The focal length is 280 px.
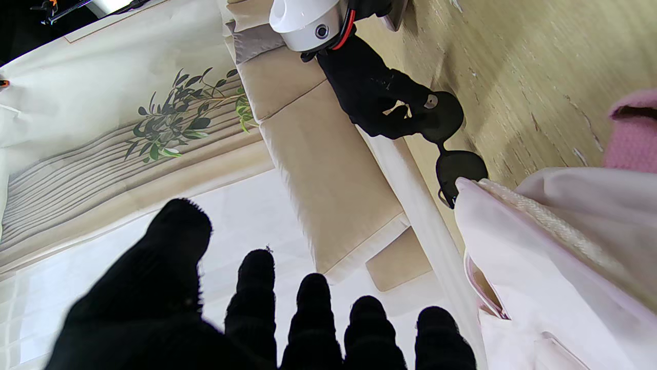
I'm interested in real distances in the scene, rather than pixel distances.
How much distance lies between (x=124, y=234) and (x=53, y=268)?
0.619 ft

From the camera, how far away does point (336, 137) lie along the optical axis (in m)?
0.645

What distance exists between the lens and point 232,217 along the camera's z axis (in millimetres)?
620

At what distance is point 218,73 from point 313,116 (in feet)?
0.947

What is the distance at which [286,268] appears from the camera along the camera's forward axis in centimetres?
57.5

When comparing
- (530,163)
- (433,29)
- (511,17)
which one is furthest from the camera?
(433,29)

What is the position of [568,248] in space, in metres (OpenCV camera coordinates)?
(0.103, 0.024, 0.113)

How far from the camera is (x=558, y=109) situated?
0.663ft

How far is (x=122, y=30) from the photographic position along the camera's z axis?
82.1 centimetres

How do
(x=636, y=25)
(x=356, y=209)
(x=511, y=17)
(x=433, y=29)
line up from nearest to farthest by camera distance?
(x=636, y=25), (x=511, y=17), (x=433, y=29), (x=356, y=209)

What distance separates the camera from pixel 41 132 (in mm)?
726

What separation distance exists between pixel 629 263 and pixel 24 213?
39.01 inches

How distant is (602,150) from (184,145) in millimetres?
707

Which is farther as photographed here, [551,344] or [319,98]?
[319,98]

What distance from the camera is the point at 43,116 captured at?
74.5cm

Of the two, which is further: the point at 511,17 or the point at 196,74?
the point at 196,74

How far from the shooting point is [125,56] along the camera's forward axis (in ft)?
2.581

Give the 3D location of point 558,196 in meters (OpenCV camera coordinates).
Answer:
(0.142, 0.004, 0.163)

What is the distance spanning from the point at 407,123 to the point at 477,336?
414 millimetres

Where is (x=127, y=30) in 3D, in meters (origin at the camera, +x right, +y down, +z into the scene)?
(-0.562, -0.471, 0.820)

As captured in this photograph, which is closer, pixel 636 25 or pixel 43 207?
pixel 636 25

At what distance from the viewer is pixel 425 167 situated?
0.555 metres

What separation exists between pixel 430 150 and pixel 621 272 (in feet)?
1.391
